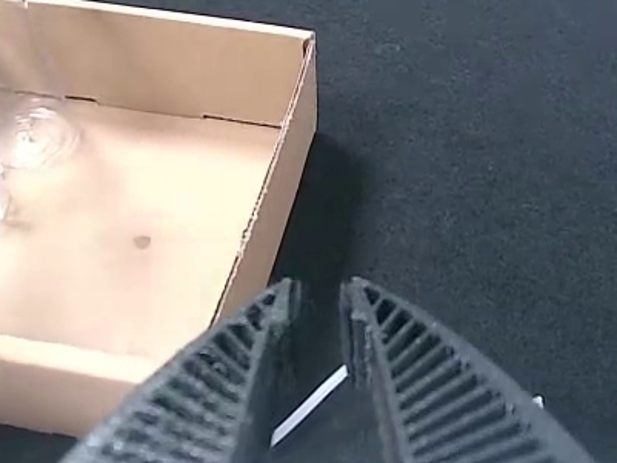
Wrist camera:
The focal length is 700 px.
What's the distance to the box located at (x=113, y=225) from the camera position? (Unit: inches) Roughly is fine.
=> The box located at (x=113, y=225) sits about 11 inches away.
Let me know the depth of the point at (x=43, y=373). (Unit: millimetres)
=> I'd estimate 182 millimetres.
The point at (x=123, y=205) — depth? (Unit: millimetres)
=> 274 millimetres or so.
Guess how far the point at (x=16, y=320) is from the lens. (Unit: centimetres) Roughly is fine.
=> Approximately 25 centimetres.
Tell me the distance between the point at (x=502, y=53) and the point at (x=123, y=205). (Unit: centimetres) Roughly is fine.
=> Roughly 18 centimetres.
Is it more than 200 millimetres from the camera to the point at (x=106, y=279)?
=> yep
